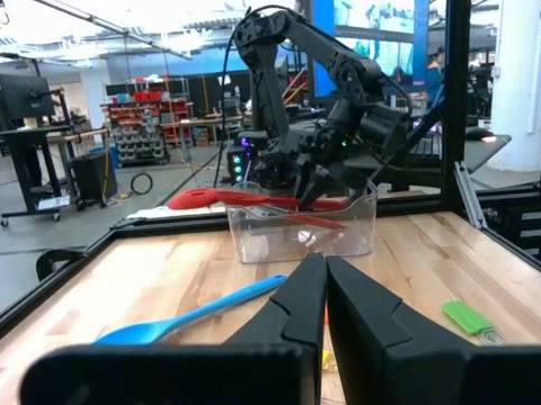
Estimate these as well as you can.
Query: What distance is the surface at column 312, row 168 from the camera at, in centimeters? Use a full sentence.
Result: The distance from the camera to the surface at column 312, row 168 is 58.1 centimeters.
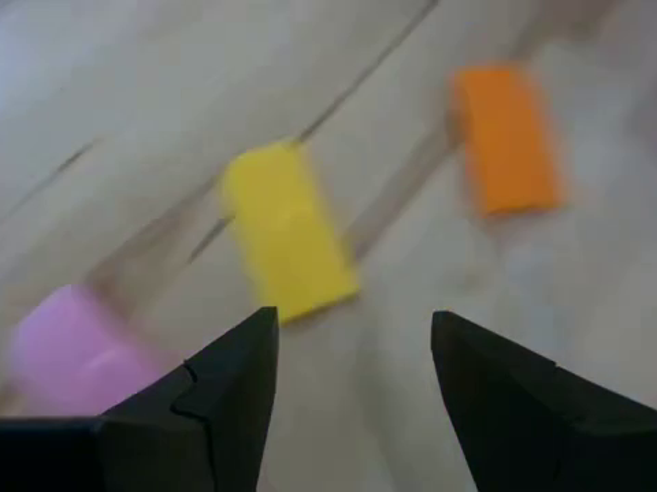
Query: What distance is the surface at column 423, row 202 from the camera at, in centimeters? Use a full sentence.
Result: The distance from the camera to the surface at column 423, row 202 is 16.6 centimeters.
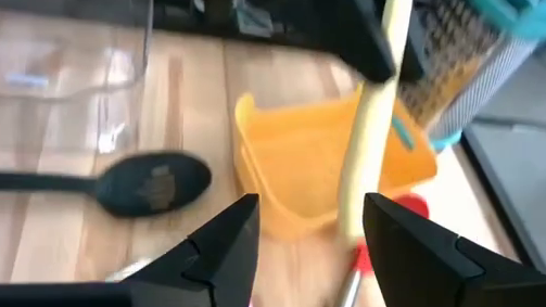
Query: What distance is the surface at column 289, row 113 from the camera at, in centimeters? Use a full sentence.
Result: The distance from the camera to the surface at column 289, row 113 is 39.6 centimeters.
